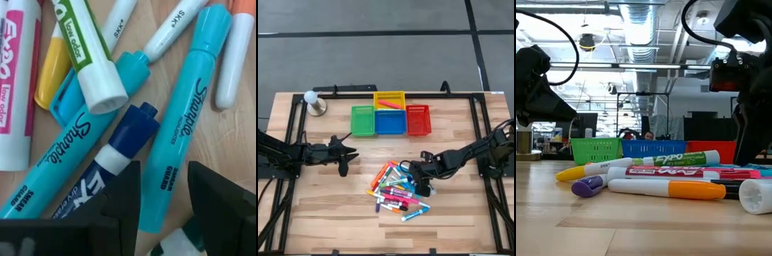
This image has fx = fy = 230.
1. How do I reposition the tool tip sideways and up or down so it's aimed at the dark blue-capped pen near [127, 139]?
Left: 1.8cm; up: 1.1cm.
2. What distance is the dark blue-capped pen near [127, 139] from the camera at?
About 11.5cm.
